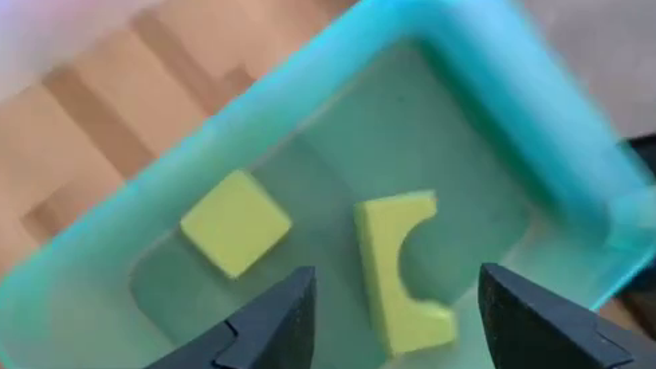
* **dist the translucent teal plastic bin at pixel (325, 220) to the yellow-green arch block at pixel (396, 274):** 4.6 cm
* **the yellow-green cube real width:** 3.2 cm
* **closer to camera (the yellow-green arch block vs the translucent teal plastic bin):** the yellow-green arch block
